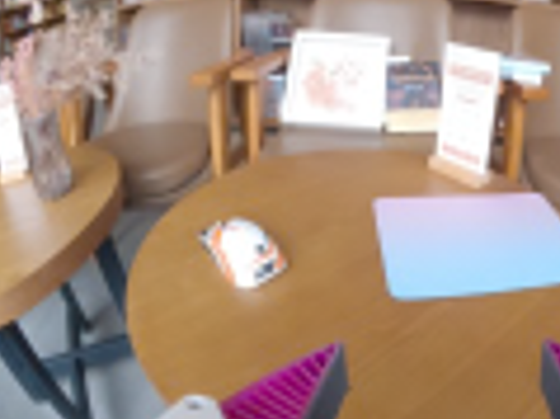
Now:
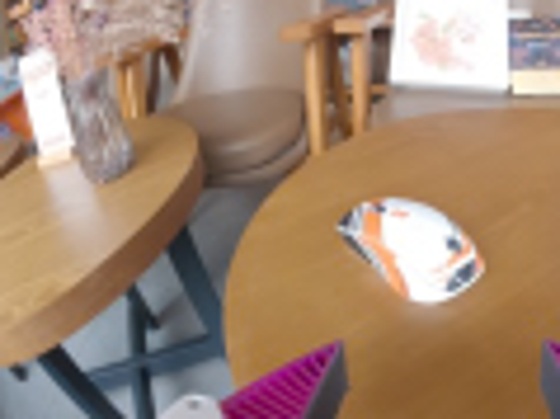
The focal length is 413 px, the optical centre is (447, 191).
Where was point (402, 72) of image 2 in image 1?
[293, 113]
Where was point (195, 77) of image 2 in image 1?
[124, 109]
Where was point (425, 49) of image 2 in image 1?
[314, 91]
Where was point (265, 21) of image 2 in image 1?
[184, 60]
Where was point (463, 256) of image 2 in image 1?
[266, 256]
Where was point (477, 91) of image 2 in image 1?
[356, 130]
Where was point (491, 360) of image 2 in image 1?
[274, 324]
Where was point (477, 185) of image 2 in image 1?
[304, 211]
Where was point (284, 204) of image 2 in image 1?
[171, 222]
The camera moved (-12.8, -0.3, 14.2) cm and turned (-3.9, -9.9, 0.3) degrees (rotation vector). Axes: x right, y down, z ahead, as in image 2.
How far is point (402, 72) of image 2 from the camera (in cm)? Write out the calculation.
Same point in image 1: (293, 113)
Lens distortion: too large to triangulate
Estimated depth ≈ 96.0 cm
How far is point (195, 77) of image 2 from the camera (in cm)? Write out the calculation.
Same point in image 1: (124, 109)
Lens distortion: too large to triangulate
Estimated depth ≈ 102.7 cm
